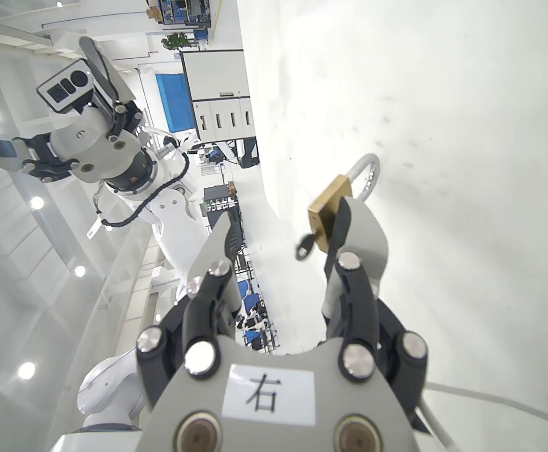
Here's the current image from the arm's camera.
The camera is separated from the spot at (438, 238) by 12.6 cm.
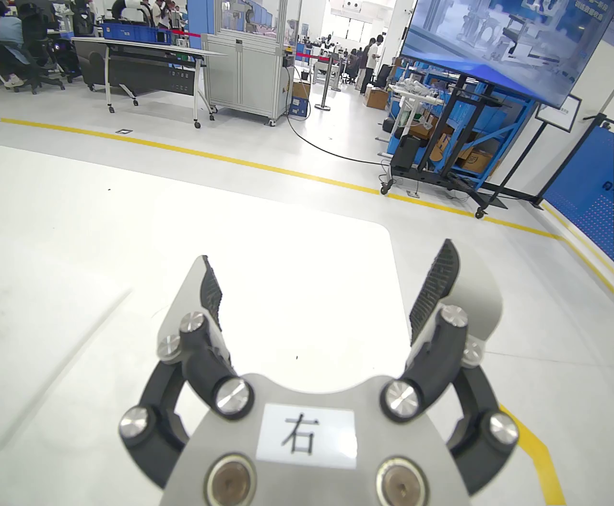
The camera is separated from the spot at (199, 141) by 238.3 cm.
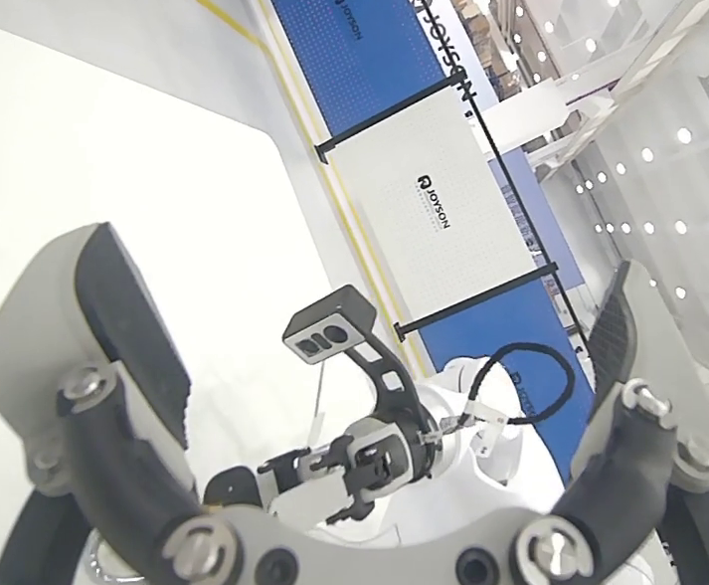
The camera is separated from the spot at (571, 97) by 552.0 cm.
